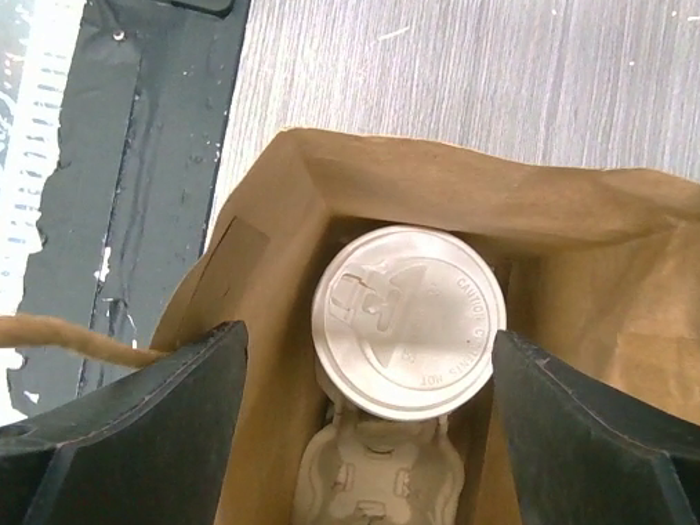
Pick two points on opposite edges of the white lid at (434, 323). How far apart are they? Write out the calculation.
Actual size ~ 8.3 cm
Opposite edges: (312, 323), (504, 323)
Apparent size = 504 - 312 = 192 px
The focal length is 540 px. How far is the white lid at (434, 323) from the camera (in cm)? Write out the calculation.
Depth = focal length * actual size / apparent size = 540 * 8.3 / 192 = 23.3 cm
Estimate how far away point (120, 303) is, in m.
0.352
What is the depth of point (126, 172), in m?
0.352
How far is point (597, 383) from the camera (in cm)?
10.1
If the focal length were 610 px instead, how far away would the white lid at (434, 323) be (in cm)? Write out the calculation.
Depth = focal length * actual size / apparent size = 610 * 8.3 / 192 = 26.4 cm
